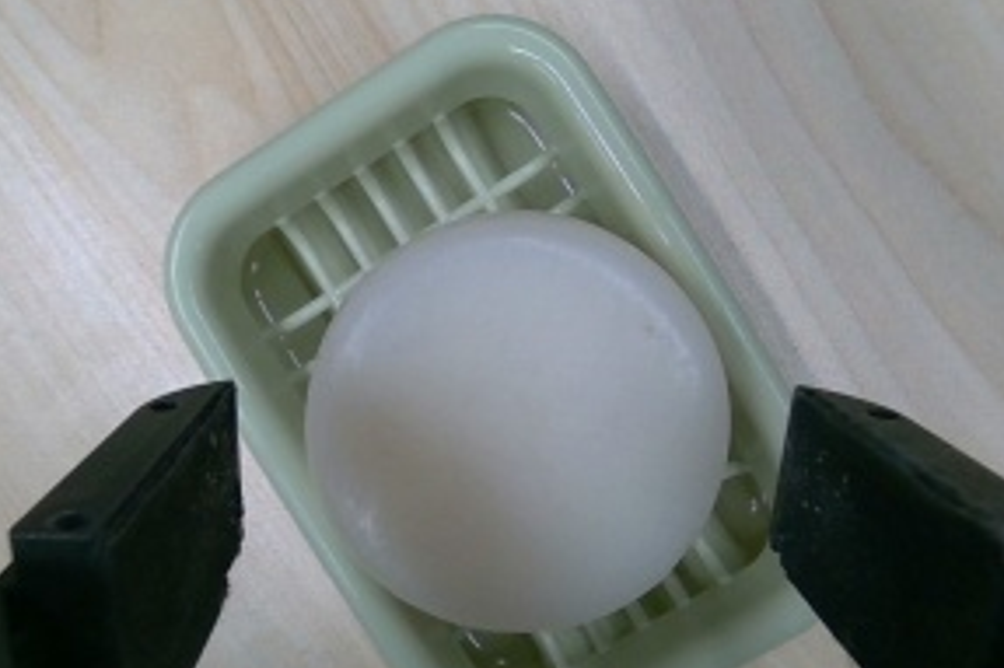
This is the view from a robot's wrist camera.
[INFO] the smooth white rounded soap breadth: 2.5 inches
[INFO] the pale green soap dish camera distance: 5.8 inches
